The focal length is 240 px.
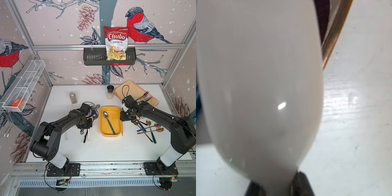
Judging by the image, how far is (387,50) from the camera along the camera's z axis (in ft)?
0.379

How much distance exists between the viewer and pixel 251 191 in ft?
0.282

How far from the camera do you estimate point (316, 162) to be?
0.443 feet

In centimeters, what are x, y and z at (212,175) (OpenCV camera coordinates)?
(-4.0, 3.5, 12.2)

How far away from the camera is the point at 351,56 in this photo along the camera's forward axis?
0.112m

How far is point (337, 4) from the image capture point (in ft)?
0.325

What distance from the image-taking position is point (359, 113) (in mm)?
128

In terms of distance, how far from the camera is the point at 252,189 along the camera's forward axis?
87mm

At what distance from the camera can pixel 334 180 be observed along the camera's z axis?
144 mm

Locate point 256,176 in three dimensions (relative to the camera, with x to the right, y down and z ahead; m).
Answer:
(-0.012, 0.023, 0.080)

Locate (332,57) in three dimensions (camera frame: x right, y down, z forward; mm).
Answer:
(18, -18, 110)

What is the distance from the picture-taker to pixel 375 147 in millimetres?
141
